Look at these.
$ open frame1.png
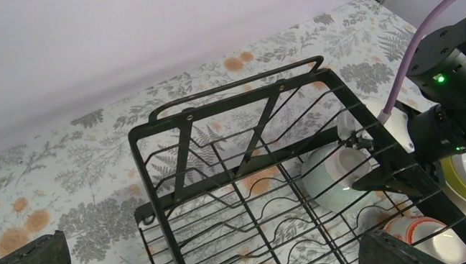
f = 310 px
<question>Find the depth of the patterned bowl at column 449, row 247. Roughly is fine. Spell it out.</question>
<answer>forty-one centimetres</answer>
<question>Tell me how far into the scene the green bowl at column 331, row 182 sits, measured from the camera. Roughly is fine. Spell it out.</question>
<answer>forty-six centimetres</answer>
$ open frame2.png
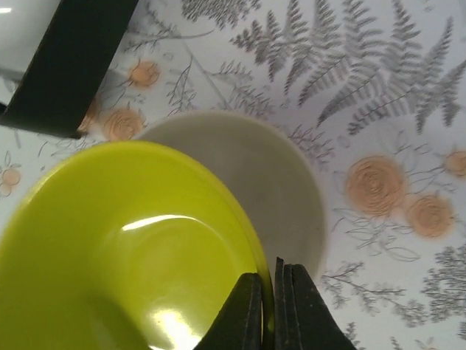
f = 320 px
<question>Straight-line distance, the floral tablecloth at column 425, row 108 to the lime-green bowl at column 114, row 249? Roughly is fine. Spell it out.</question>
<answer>twenty centimetres</answer>
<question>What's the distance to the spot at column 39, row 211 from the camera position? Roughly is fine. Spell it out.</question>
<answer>thirteen centimetres</answer>
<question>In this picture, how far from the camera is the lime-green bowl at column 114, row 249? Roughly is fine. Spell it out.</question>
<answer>fifteen centimetres</answer>
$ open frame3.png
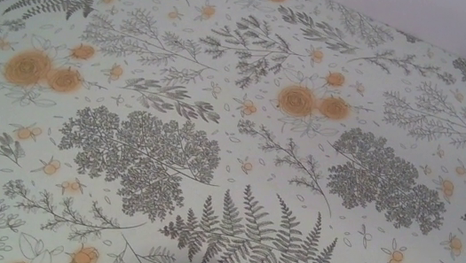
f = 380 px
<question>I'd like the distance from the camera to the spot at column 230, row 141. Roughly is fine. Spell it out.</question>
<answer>thirty-eight centimetres</answer>
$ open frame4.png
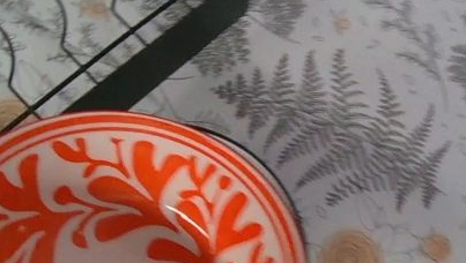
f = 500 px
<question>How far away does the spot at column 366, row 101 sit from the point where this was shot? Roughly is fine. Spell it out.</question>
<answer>thirty-two centimetres</answer>
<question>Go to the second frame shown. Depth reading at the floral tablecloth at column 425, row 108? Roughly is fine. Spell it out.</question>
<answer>twenty centimetres</answer>
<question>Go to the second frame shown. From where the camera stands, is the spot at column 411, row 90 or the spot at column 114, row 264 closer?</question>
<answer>the spot at column 114, row 264</answer>
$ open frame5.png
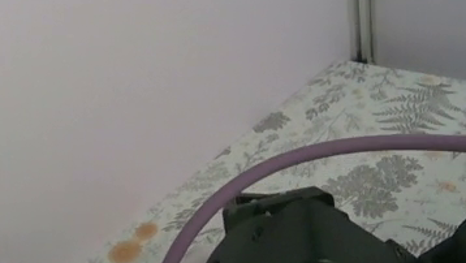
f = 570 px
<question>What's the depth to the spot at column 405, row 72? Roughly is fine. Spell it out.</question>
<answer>ninety centimetres</answer>
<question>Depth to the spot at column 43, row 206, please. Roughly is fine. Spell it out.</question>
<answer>fifty-eight centimetres</answer>
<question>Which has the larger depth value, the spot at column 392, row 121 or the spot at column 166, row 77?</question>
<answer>the spot at column 392, row 121</answer>
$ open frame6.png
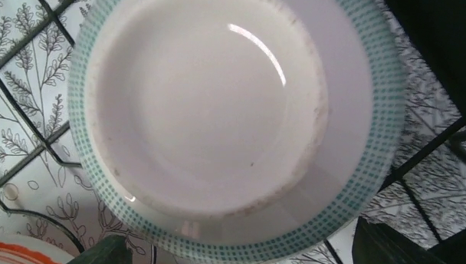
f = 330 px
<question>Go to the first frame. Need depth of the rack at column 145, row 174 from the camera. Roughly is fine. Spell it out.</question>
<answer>twenty-three centimetres</answer>
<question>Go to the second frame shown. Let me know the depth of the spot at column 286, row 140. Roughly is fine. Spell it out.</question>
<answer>twenty-one centimetres</answer>
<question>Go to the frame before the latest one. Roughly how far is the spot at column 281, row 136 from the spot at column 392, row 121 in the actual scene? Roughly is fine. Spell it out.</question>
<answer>fourteen centimetres</answer>
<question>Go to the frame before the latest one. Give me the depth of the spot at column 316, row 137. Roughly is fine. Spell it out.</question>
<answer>seventy-nine centimetres</answer>
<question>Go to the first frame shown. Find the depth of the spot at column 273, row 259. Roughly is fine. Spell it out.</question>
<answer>forty-five centimetres</answer>
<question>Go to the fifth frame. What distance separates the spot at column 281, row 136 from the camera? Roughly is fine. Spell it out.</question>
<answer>eighty-one centimetres</answer>
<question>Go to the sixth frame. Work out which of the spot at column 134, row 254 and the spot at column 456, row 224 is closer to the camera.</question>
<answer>the spot at column 456, row 224</answer>
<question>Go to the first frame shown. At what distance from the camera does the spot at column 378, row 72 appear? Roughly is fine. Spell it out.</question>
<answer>seventy-two centimetres</answer>
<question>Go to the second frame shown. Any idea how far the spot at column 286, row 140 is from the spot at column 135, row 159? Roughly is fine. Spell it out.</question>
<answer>eleven centimetres</answer>
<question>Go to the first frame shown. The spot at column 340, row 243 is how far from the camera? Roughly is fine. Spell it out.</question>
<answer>forty-eight centimetres</answer>
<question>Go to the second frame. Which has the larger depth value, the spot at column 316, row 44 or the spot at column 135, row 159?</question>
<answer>the spot at column 316, row 44</answer>
